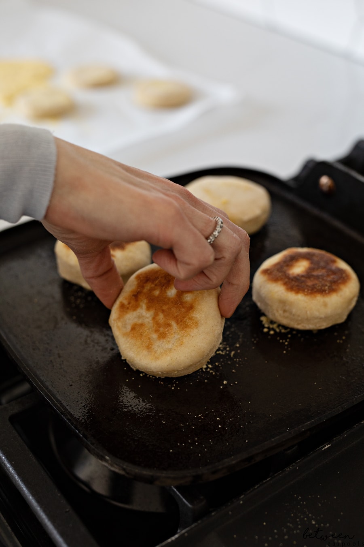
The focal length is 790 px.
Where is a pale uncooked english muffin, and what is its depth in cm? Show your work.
Location: (166, 324)
Endpoints: (117, 300), (215, 349)
Size in pixels = √((215 - 117)² + (349 - 300)²) = 110 px
Real size ≈ 8.0 cm
Depth = focal length × real size / size in pixels = 790 × 8.0 / 110 = 57.5 cm
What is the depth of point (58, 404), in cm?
54.2
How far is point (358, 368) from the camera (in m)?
0.580
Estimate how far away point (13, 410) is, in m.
0.552
